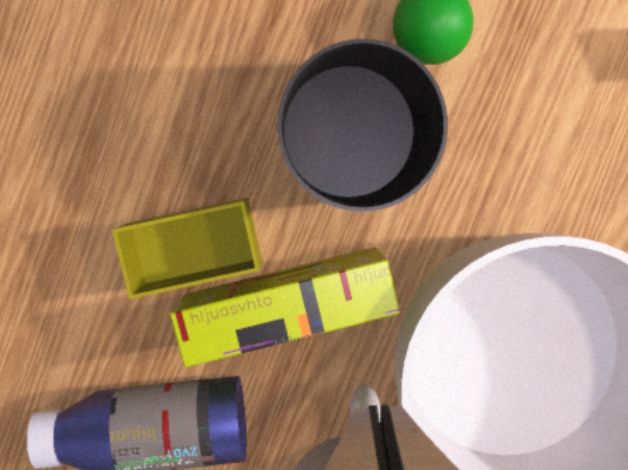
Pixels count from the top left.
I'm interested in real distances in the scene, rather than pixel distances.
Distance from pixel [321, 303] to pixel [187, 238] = 9.4 cm
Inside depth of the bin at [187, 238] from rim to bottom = 3.5 cm
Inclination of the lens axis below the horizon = 84 degrees
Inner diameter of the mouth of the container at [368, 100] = 7.4 cm
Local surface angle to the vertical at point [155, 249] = 90 degrees
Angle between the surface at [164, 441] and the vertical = 89 degrees
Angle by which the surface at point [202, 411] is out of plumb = 56 degrees
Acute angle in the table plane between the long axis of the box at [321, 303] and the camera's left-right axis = 14 degrees
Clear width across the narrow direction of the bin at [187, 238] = 3.4 cm
